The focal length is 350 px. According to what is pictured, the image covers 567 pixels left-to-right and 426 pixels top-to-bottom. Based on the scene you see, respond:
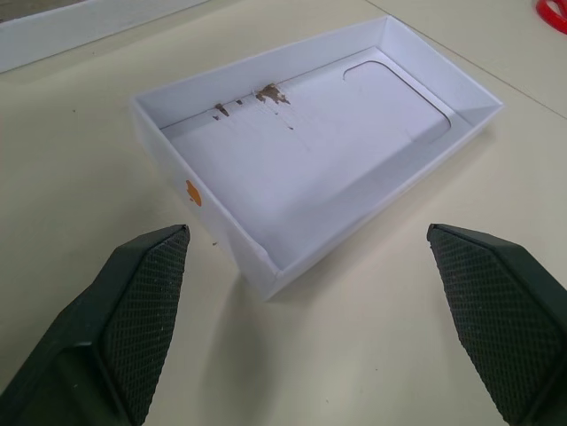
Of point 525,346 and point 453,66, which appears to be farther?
point 453,66

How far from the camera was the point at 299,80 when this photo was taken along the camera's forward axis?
0.215 meters

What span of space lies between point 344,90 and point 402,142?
0.165ft

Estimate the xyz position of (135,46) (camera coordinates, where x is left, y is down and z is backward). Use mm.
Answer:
(82, -95, -198)

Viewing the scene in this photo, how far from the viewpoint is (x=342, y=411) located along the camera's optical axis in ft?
0.389

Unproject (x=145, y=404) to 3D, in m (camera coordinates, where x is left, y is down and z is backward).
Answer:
(0.027, 0.038, -0.069)

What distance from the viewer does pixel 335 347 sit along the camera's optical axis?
0.426ft

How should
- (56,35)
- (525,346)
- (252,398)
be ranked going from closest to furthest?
(525,346), (252,398), (56,35)

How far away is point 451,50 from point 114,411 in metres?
0.340

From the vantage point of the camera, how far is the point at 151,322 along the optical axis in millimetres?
72

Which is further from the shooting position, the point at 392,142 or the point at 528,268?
the point at 392,142

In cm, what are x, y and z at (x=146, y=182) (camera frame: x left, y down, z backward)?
(5.7, -1.3, -15.2)

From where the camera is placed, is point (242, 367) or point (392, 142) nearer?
point (242, 367)

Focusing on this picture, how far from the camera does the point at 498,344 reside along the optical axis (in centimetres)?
7.1

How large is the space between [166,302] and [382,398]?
87 mm

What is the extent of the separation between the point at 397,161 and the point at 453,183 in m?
0.035

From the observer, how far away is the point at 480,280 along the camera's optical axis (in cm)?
7.7

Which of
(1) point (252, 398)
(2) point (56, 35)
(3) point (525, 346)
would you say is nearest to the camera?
(3) point (525, 346)

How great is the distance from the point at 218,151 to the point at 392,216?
0.092 m

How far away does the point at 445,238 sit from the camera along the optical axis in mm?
93

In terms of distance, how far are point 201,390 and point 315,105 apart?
0.526 ft

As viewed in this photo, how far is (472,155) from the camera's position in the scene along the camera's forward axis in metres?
0.220

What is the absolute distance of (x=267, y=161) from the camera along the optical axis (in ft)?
0.573
